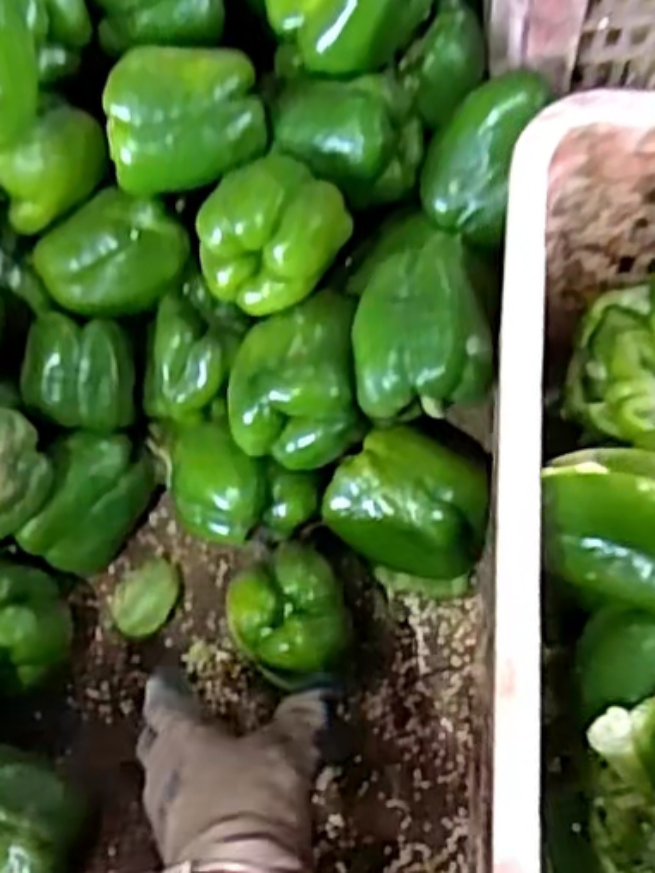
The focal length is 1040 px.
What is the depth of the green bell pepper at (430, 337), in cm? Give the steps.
Endpoints: (430, 229), (432, 416)
Physical span ~ 10.9 cm
Span in pixels = sqrt((432 - 430)**2 + (416 - 229)**2) = 187 px
Depth = focal length * physical span / span in pixels = 1040 * 10.9 / 187 = 60.6 cm
